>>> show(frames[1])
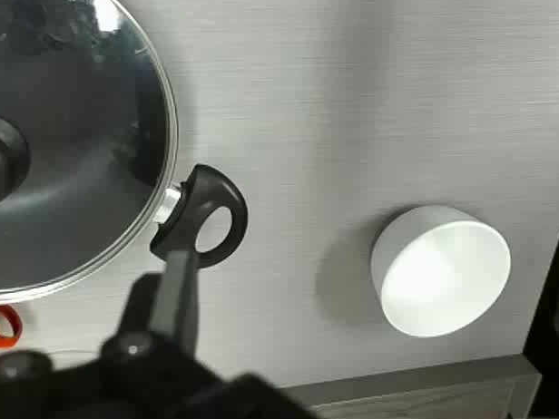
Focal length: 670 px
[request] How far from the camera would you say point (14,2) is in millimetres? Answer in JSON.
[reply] {"answer_mm": 371}
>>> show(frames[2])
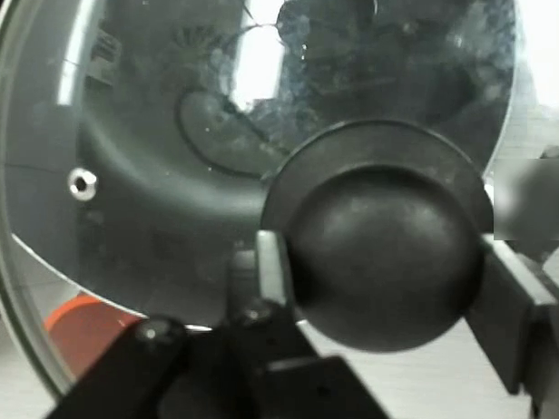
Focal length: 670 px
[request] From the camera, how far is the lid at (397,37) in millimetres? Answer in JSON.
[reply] {"answer_mm": 174}
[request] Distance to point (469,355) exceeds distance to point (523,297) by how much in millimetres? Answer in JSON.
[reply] {"answer_mm": 305}
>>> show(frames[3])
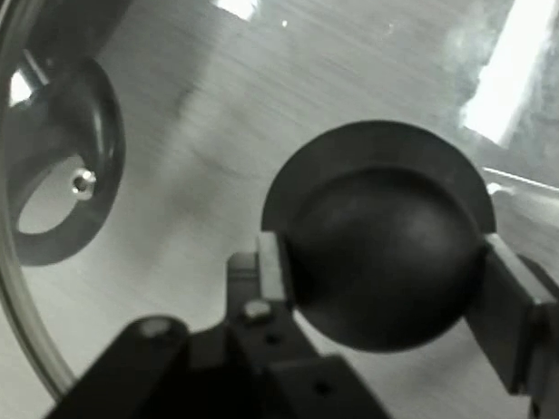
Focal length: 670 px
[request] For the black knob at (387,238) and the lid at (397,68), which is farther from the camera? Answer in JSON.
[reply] {"answer": "lid"}
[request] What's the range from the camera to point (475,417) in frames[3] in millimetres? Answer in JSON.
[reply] {"answer_mm": 338}
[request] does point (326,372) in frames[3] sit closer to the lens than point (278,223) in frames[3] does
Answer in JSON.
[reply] {"answer": true}
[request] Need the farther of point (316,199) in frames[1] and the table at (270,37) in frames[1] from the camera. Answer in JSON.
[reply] {"answer": "point (316,199) in frames[1]"}
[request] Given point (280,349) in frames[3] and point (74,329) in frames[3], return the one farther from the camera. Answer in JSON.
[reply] {"answer": "point (74,329) in frames[3]"}
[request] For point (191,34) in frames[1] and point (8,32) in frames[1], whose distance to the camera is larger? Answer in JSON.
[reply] {"answer": "point (191,34) in frames[1]"}
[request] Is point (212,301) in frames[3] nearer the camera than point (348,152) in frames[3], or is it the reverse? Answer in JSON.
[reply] {"answer": "point (348,152) in frames[3]"}
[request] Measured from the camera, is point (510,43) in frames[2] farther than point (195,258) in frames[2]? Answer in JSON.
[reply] {"answer": false}
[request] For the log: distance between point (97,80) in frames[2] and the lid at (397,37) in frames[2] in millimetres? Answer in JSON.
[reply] {"answer_mm": 86}
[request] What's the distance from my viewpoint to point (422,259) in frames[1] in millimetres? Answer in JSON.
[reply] {"answer_mm": 658}
